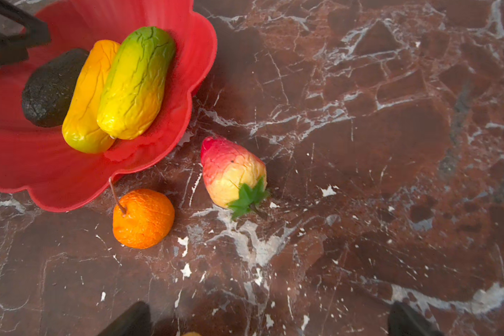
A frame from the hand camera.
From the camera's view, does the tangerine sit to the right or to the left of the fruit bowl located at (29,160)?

right

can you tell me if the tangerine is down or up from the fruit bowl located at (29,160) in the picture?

down

